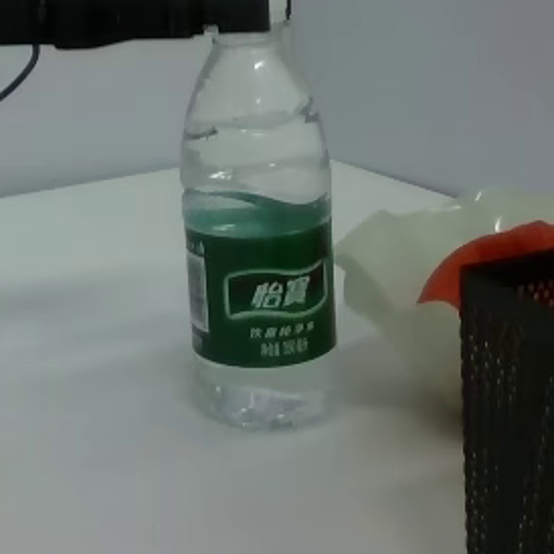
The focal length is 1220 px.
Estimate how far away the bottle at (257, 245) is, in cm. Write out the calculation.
Actual size ≈ 15.5 cm
Opposite edges: (251, 36), (264, 428)
Size in pixels = √((264 − 251)² + (428 − 36)²) = 392 px
Depth = focal length × actual size / size in pixels = 1220 × 15.5 / 392 = 48.2 cm
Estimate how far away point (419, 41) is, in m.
0.819
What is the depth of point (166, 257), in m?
0.729
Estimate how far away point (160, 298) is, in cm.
65.7
